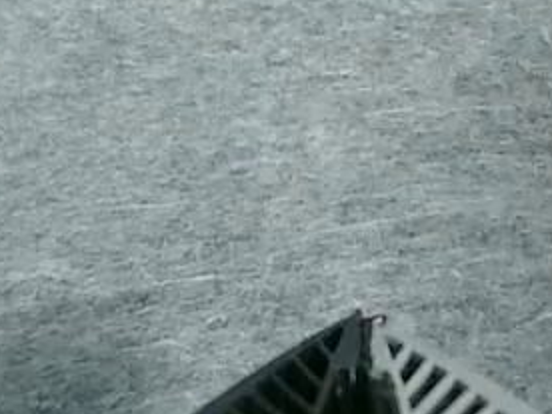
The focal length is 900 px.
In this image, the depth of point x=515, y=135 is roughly 261 mm.
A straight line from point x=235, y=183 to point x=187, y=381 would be 60 mm long.
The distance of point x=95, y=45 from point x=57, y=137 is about 39 mm.
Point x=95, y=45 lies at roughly 286 mm from the camera.
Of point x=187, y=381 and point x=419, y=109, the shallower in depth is point x=187, y=381.
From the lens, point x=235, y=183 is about 251 mm away.
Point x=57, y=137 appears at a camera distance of 262 mm.
